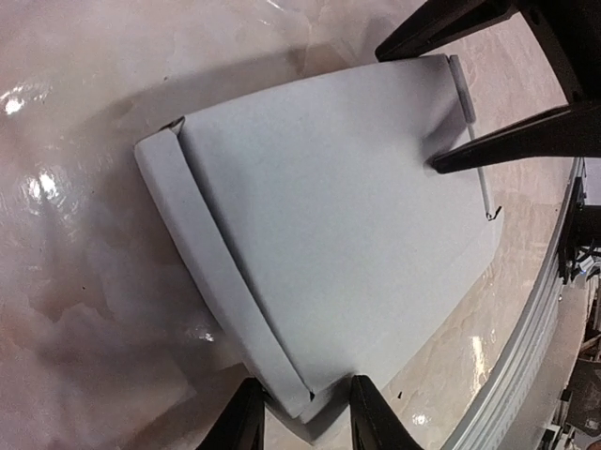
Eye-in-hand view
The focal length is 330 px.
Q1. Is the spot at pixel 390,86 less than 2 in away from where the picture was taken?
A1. no

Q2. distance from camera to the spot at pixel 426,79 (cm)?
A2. 11.0 cm from the camera.

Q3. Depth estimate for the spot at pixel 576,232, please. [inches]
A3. 13.8 in from the camera.

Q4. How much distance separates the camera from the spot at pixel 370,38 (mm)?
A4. Depth: 129 mm.

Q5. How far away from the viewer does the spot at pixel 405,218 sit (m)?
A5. 0.104 m or so.

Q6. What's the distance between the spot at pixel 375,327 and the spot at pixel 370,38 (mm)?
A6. That's roughly 119 mm.

